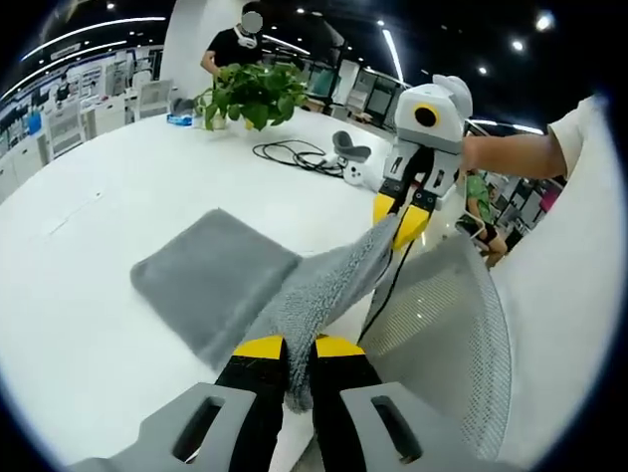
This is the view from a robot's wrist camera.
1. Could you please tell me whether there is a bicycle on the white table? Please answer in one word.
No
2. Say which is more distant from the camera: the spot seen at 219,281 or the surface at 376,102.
surface at 376,102
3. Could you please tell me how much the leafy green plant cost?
I'm sorry, but the photo can't tell me what the plant cost.
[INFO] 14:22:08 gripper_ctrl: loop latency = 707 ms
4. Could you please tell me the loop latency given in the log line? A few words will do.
It is 707 ms.
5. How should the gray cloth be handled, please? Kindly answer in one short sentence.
Please grip it gently by an edge or corner and lift it slowly so it doesn't snag or bunch up.
